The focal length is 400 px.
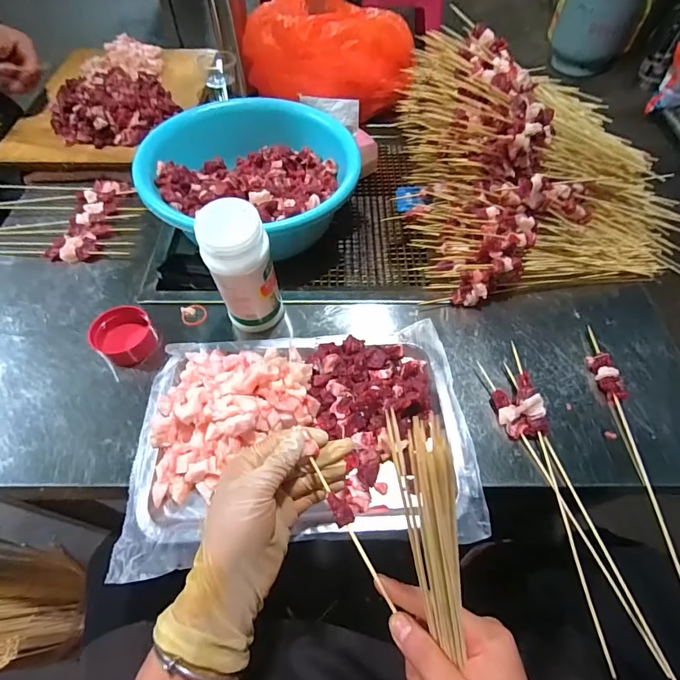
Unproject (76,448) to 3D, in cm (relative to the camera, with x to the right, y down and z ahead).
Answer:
(-26.8, 11.0, 40.9)

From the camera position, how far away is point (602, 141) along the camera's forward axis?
1.764ft

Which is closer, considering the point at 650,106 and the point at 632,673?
the point at 632,673

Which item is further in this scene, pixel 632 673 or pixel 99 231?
pixel 99 231

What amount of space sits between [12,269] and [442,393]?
1.919ft

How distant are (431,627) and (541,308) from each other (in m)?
0.396

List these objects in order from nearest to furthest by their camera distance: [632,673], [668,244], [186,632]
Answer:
[186,632], [632,673], [668,244]

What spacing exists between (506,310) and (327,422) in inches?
10.81

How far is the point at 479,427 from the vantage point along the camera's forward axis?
0.424 meters

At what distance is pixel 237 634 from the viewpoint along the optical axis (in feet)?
0.826

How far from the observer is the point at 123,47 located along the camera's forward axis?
76.3 cm

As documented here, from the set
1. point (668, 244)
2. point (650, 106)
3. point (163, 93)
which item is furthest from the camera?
point (650, 106)

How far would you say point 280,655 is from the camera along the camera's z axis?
16.81 inches

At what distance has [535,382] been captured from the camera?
0.451 meters

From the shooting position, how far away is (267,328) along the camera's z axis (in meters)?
0.486

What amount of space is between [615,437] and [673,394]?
0.307 ft

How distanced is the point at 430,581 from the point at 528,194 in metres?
0.426

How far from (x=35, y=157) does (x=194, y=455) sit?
0.603m

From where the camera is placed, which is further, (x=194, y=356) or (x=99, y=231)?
(x=99, y=231)

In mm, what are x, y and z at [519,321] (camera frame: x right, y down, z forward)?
(225, -23, 501)

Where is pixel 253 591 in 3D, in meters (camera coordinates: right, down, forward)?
(-0.057, 0.166, 0.265)

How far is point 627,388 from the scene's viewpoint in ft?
1.479

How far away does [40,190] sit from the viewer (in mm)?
640
